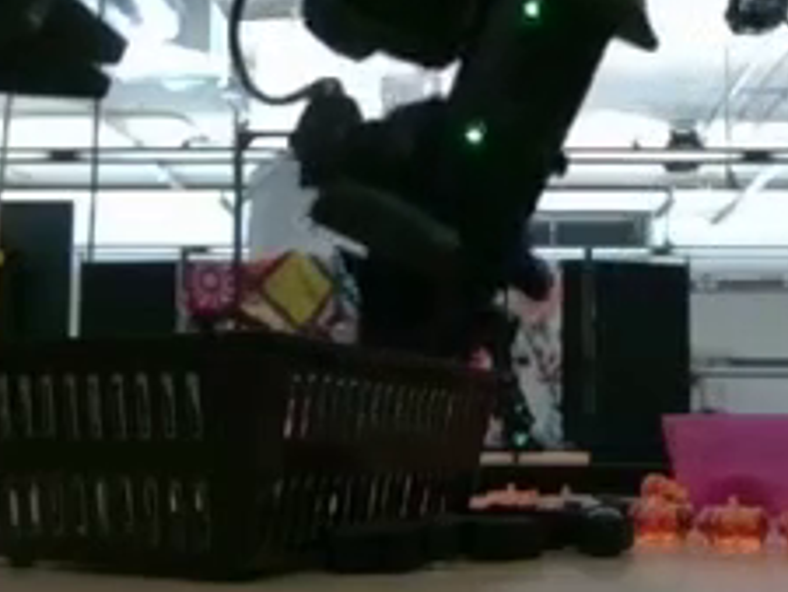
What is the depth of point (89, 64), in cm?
51.1
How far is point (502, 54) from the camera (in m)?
0.487
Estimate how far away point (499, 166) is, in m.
0.489
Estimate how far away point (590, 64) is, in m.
0.499
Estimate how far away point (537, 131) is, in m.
0.492
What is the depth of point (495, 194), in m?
0.492
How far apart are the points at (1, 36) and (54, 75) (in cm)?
5.1
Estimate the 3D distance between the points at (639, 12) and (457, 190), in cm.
10.7
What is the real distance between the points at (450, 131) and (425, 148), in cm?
1.6
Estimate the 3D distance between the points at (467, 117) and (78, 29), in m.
0.164
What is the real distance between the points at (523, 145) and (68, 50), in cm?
19.2
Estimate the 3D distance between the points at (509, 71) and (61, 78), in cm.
19.7
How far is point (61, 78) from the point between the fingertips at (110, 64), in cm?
2.4
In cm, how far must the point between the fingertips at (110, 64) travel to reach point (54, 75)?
2.6
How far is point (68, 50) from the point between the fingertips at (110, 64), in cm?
3.1
